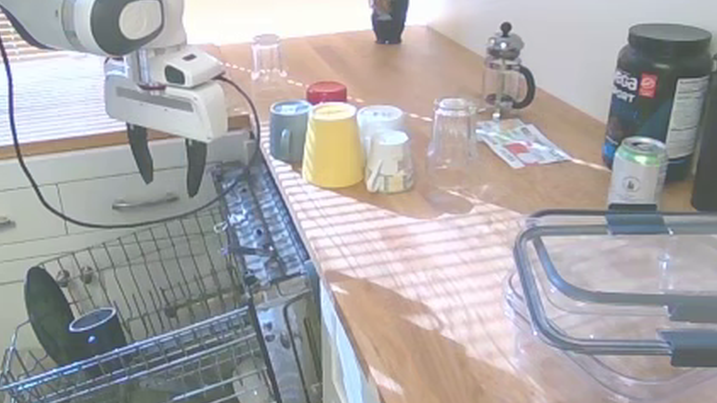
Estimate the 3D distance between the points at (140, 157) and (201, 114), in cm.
16.6
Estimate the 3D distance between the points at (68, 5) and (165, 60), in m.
0.141
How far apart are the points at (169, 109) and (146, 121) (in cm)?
5.1
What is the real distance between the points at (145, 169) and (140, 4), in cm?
28.9
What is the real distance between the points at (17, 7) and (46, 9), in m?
0.038
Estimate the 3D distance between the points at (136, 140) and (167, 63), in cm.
16.5
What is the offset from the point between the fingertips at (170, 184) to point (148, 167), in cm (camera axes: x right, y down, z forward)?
-3.5, -2.4, 1.2
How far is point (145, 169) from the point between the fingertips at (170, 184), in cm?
4.5
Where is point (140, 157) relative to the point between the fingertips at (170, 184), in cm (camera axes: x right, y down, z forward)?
-4.5, -4.0, 0.1
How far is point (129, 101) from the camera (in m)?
0.931
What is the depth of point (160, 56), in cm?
85.2
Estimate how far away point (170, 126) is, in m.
0.901
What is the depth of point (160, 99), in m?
0.898
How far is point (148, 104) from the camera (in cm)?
91.1
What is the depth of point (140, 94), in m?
0.918
